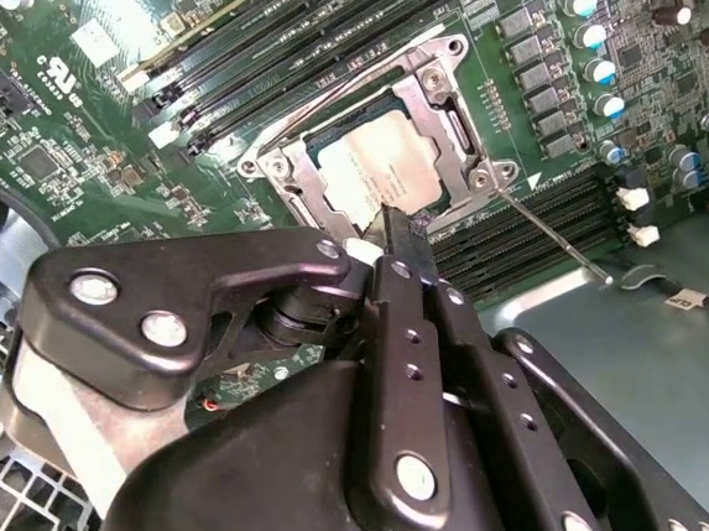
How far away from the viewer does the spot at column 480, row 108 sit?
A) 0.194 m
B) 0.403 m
A
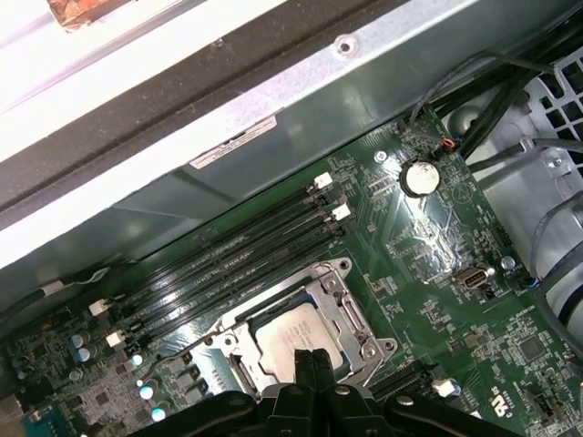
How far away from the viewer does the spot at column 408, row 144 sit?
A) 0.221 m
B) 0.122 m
A
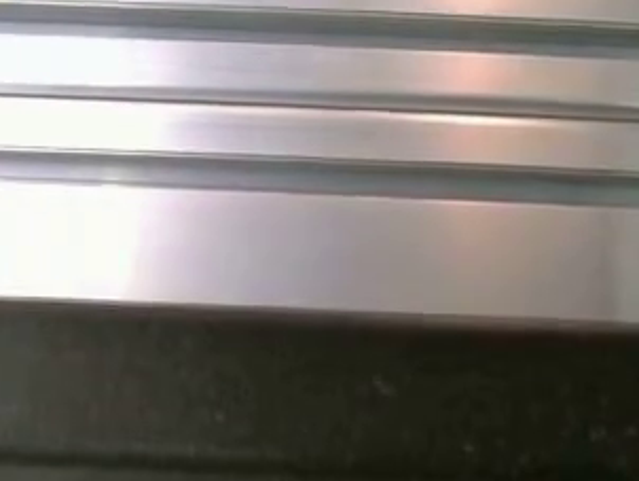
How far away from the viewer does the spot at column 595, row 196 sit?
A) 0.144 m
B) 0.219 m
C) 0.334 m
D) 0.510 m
B
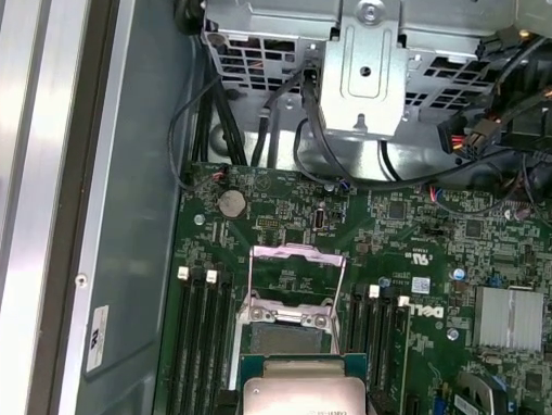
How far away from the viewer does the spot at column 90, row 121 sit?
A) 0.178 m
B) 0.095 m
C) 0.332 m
A
